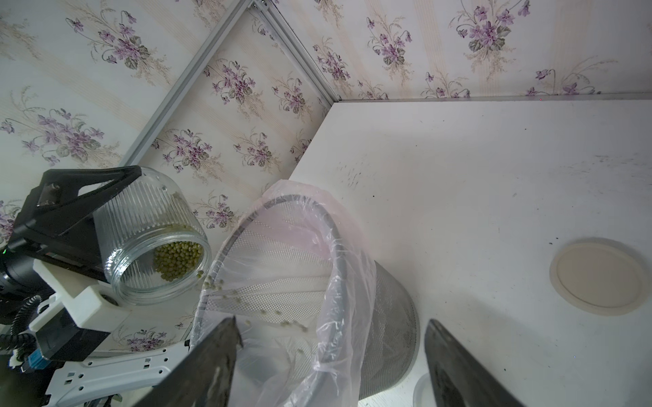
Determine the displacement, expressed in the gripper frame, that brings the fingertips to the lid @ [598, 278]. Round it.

right: 13 in / down: 5 in / forward: 6 in

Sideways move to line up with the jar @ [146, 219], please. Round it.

left: 7 in

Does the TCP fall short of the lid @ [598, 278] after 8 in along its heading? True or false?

false

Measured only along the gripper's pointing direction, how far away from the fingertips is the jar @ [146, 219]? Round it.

roughly 5 in

